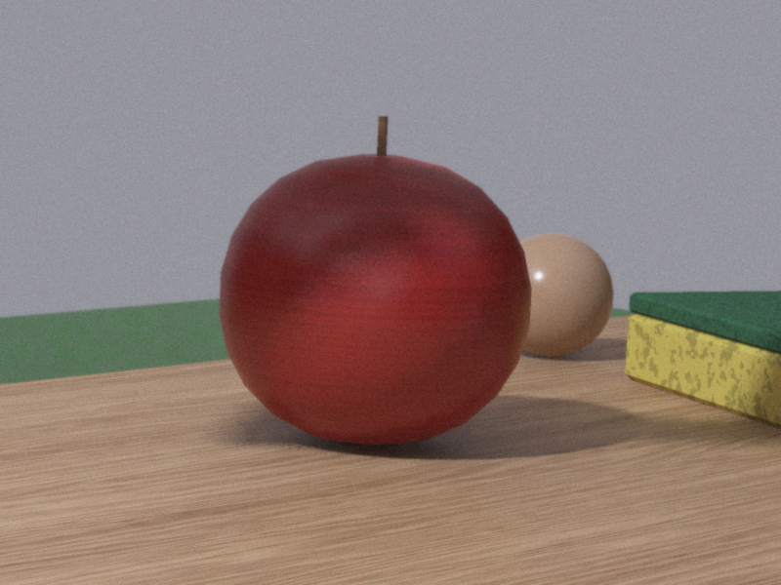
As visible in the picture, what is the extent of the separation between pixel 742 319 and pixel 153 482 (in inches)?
8.31

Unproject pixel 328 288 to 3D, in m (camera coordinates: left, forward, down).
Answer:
(0.015, 0.648, -0.001)

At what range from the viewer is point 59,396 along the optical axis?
2.417ft

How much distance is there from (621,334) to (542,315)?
0.281ft

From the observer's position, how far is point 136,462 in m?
0.647

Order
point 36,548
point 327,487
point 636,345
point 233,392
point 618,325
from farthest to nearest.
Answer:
1. point 618,325
2. point 636,345
3. point 233,392
4. point 327,487
5. point 36,548

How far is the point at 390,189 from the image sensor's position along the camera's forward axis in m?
0.659

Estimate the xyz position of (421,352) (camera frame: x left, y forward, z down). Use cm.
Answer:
(-0.8, 65.1, 1.5)

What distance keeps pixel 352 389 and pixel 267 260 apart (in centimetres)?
3.8

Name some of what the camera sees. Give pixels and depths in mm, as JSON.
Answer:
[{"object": "ball", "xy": [565, 294], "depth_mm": 834}]

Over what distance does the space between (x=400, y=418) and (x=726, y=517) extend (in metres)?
0.091

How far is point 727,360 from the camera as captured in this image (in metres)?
0.760

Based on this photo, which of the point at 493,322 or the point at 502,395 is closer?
the point at 493,322

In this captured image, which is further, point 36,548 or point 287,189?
point 287,189

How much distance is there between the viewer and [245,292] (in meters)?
0.663

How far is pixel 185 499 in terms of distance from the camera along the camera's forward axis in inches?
23.88

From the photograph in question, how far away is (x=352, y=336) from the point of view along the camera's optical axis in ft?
2.125

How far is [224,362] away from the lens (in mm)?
812
